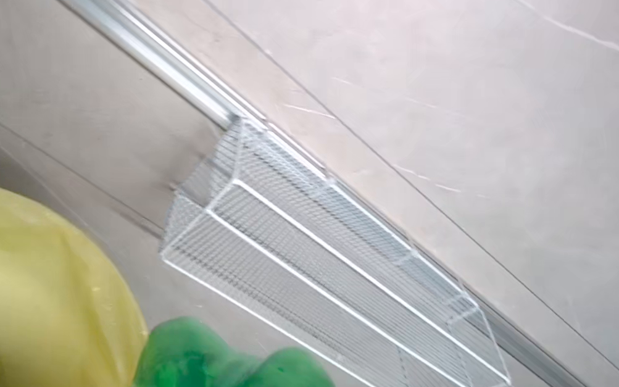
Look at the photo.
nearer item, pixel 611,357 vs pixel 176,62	Pixel 176,62.
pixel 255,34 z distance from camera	0.416m.
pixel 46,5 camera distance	0.364m.
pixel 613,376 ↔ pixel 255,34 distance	0.807m.
